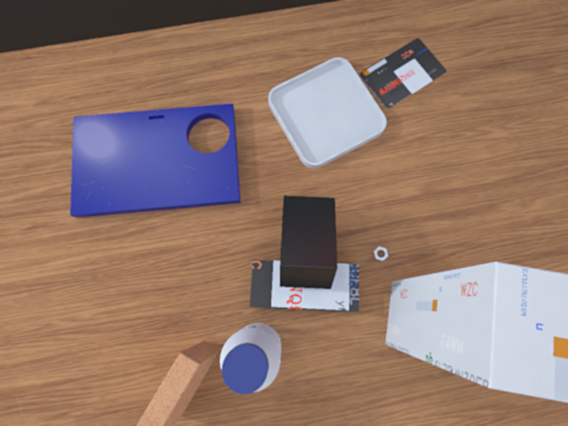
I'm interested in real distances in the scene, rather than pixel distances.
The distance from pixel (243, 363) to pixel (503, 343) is 15.1 cm.
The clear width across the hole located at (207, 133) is 4.6 cm.
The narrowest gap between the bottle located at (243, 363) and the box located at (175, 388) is 1.5 cm.
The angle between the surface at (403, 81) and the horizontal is 0°.
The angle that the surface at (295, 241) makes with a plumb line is 70°.
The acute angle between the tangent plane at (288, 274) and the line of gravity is 20°.
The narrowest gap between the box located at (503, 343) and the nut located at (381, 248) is 2.3 cm.
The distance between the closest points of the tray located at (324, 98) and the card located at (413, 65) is 0.7 cm.
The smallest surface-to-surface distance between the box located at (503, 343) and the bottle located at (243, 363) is 10.1 cm.
